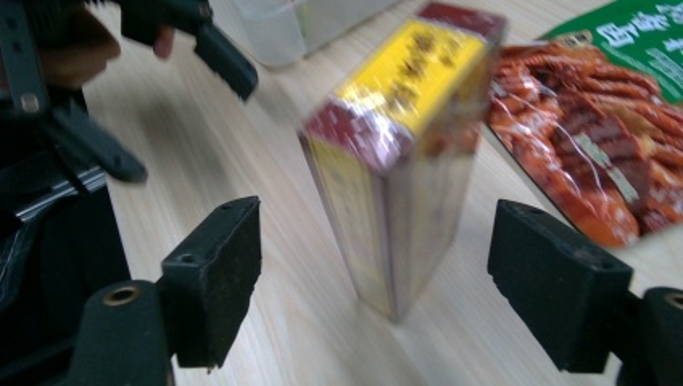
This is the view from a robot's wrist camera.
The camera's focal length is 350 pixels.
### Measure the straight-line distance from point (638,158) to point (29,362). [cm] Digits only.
41.0

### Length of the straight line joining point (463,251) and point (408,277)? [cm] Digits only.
5.7

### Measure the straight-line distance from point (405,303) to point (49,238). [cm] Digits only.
32.9

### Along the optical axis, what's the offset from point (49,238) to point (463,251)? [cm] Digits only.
-12.9

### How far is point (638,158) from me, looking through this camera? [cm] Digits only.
18.8

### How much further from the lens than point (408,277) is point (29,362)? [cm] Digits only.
10.7

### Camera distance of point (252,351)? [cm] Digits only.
16.9

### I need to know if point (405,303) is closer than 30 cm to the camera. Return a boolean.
true

